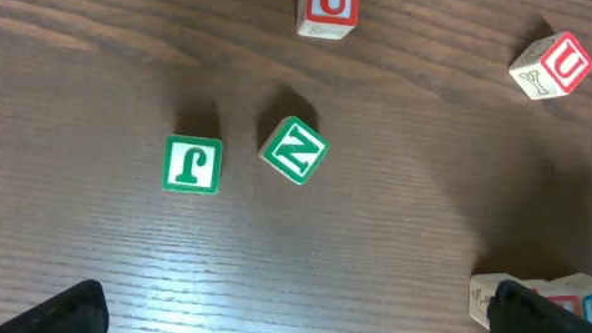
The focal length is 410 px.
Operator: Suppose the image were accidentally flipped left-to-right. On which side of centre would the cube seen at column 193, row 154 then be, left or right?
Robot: right
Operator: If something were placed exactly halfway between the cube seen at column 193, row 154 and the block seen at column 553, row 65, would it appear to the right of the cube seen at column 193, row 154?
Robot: yes
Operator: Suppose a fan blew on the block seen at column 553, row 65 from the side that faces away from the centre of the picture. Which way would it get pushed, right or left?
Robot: left
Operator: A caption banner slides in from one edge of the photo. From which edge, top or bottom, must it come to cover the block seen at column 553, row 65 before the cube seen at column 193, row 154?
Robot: top
